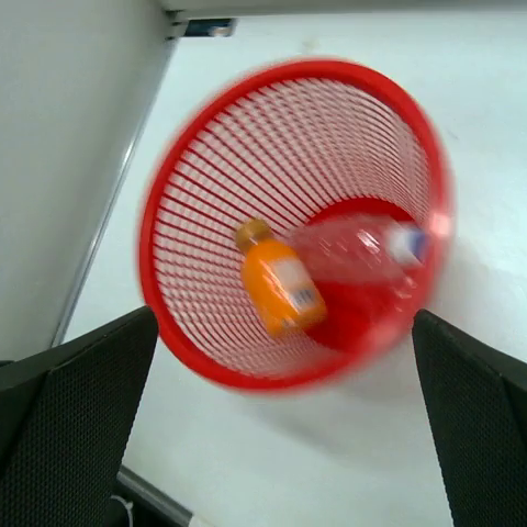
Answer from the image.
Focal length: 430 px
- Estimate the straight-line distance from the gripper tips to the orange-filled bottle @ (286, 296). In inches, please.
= 9.8
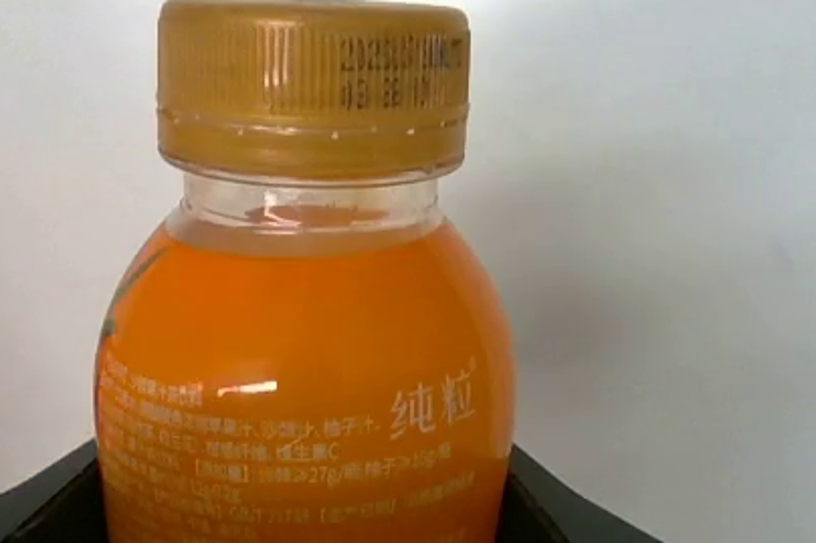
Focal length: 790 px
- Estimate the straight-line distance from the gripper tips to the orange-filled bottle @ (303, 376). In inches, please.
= 2.6
